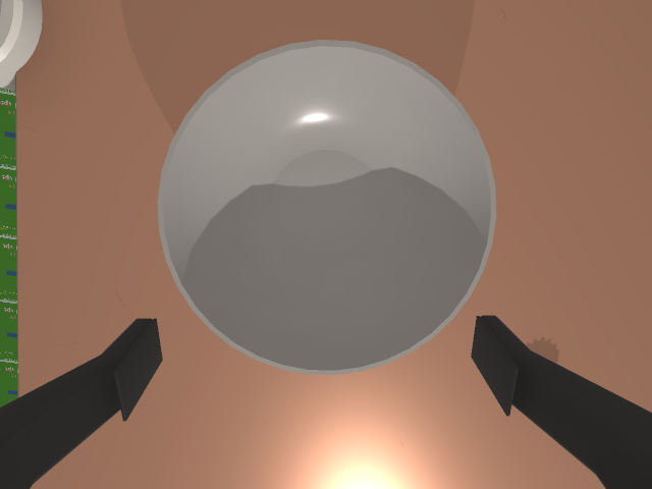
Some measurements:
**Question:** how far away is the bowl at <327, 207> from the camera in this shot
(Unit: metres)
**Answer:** 0.276

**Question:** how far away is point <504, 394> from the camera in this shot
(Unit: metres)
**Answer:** 0.116

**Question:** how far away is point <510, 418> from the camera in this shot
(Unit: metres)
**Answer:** 0.323

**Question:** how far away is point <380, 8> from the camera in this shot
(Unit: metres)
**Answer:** 0.252

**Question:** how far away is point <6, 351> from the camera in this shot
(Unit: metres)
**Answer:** 1.151

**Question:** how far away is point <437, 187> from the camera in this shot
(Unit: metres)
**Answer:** 0.257

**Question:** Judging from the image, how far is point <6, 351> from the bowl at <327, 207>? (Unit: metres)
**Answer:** 1.296

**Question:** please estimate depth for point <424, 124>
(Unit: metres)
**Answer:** 0.239

